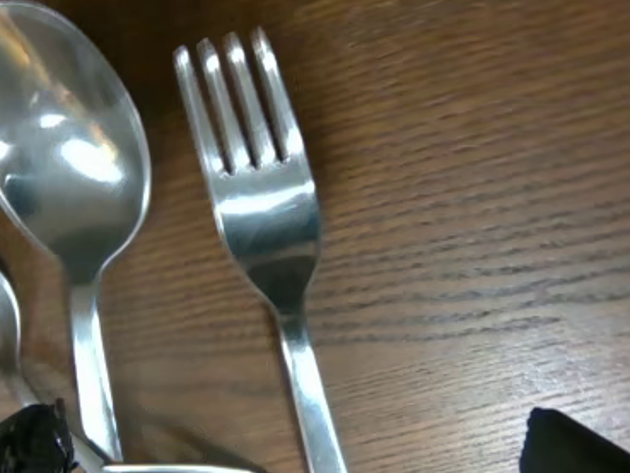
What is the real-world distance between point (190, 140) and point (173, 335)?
5.4cm

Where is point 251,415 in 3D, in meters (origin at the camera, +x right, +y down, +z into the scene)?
(-0.018, 0.052, 0.160)

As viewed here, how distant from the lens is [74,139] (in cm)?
12.3

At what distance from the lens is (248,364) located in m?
0.156

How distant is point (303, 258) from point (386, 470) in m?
0.071

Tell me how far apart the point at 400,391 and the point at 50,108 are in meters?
0.117

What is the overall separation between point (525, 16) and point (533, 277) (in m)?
0.067

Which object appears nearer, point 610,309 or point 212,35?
point 212,35

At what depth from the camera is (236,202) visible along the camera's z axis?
13.9cm

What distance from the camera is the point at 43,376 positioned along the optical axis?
0.511ft

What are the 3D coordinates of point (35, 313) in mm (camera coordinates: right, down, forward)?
(-78, 21, 151)

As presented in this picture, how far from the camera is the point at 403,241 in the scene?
0.148 meters

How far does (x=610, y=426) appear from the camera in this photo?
16.4 cm

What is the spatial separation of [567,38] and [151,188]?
0.108m

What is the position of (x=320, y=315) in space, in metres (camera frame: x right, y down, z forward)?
(0.001, 0.022, 0.153)

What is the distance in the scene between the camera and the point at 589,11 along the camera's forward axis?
0.135 m

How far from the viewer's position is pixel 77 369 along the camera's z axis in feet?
0.503

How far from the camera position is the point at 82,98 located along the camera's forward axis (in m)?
0.119

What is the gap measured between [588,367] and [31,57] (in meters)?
0.162
